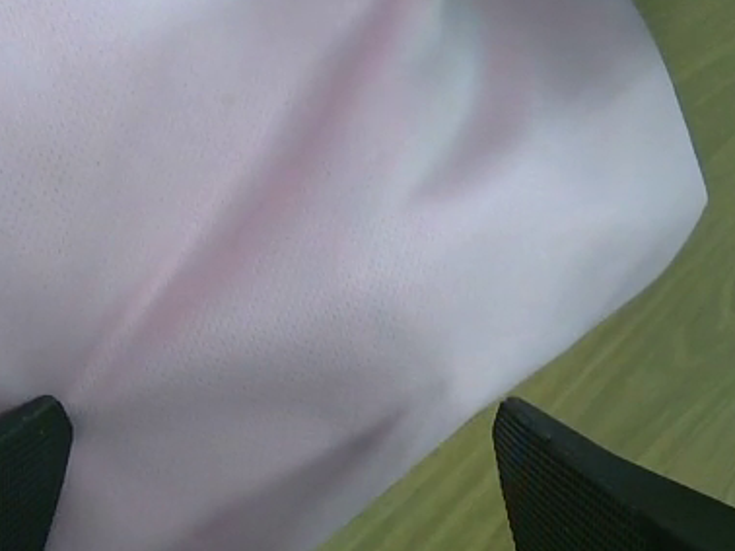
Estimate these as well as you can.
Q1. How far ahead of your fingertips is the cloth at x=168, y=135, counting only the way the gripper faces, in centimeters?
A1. Approximately 3.6 cm

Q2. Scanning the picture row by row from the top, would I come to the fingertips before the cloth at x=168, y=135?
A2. No

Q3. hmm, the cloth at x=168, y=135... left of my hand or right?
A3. Left

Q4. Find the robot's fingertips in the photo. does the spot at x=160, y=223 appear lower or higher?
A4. Higher

